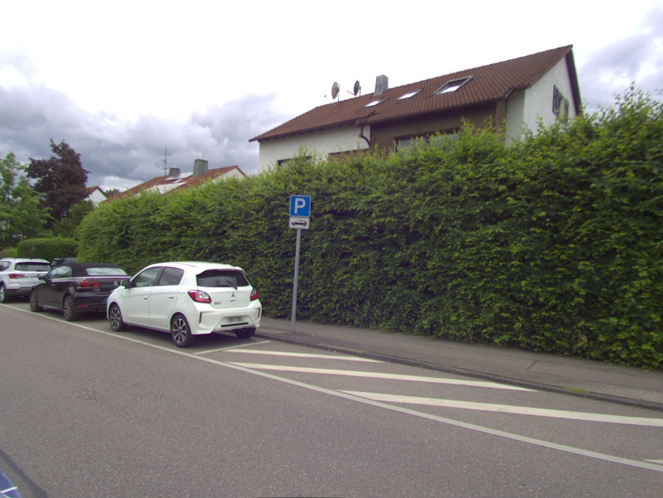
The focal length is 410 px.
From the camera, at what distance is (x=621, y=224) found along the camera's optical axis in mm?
6488

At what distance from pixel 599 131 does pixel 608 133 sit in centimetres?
39

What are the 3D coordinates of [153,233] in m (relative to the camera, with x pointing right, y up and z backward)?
(-6.59, 0.56, -14.83)

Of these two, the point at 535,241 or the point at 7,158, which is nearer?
the point at 535,241

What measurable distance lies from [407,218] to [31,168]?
44044mm

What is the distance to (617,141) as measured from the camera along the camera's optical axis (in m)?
7.15

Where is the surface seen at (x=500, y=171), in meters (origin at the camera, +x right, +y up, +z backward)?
(3.11, 1.40, -7.89)

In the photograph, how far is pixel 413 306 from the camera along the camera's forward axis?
8594 millimetres

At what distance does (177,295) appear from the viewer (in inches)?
280

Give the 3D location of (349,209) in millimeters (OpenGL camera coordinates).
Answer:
(424, 915, -9975)

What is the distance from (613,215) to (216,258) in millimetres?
9605

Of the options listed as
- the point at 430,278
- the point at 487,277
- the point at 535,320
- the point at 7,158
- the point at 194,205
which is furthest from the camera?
the point at 7,158

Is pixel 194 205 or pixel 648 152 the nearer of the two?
pixel 648 152

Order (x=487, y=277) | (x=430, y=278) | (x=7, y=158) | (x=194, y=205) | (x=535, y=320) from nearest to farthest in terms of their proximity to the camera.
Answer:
1. (x=535, y=320)
2. (x=487, y=277)
3. (x=430, y=278)
4. (x=194, y=205)
5. (x=7, y=158)

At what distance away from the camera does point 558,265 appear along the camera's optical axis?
700cm

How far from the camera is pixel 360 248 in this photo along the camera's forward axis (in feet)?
30.5

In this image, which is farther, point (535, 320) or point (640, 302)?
point (535, 320)

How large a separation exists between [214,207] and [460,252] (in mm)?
7627

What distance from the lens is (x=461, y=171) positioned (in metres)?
8.51

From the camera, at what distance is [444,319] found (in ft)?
26.0

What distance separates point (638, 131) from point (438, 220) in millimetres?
3412

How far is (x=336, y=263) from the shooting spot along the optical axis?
976 centimetres

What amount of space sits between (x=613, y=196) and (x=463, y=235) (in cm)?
236
